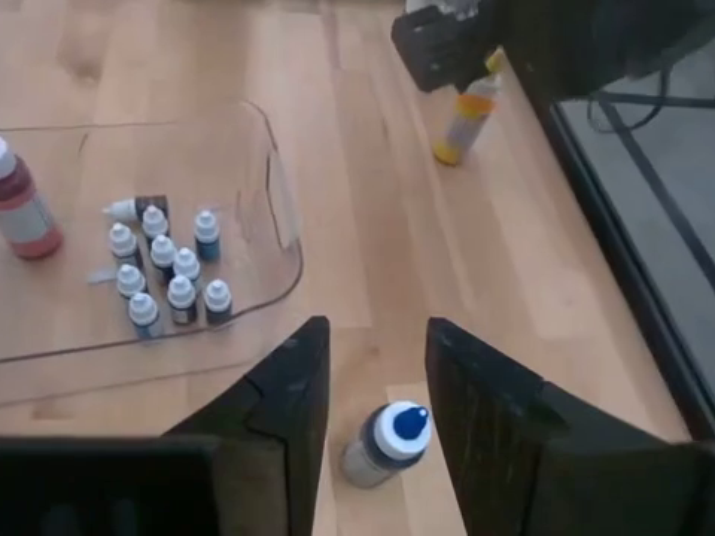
At what distance from the camera does the blue-capped bottle at <385, 442> appear? -> 0.245 m
For this photo, is the surface at <133, 161> or the surface at <441, 466> closer to the camera? -> The surface at <441, 466>
Give me the range from the camera to the surface at <255, 230>. -> 0.403 m
From the camera's point of view, which is nearer: the surface at <109, 168> or the surface at <650, 183>? -> The surface at <109, 168>
closer one? the surface at <215, 377> / the surface at <679, 328> -> The surface at <215, 377>
If you measured straight from the surface at <679, 328> to the blue-capped bottle at <385, 442> with a ruler, what would you get? -> 0.314 m
